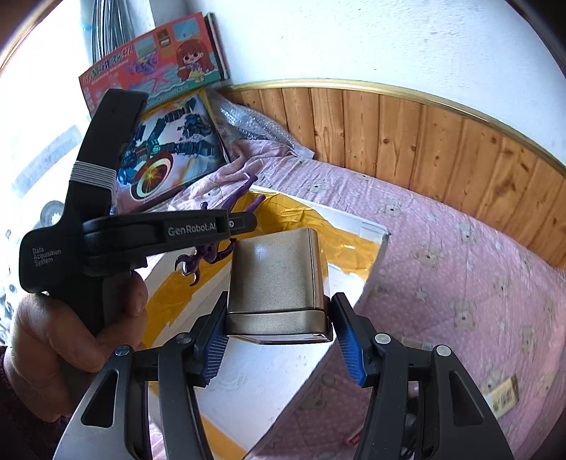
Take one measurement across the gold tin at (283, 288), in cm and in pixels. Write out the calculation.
Actual size: about 4.6 cm
Opposite edges: (228, 297), (323, 283)
Size in the image = sqrt((323 - 228)^2 + (297 - 283)^2) = 96 px
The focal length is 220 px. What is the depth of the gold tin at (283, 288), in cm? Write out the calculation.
Distance from the camera = focal length * actual size / size in the image = 220 * 4.6 / 96 = 10.5 cm
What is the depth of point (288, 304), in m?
0.093
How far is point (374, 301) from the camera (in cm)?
29.3
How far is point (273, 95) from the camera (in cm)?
52.4
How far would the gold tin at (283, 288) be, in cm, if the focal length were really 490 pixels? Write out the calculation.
Distance from the camera = focal length * actual size / size in the image = 490 * 4.6 / 96 = 23.5 cm
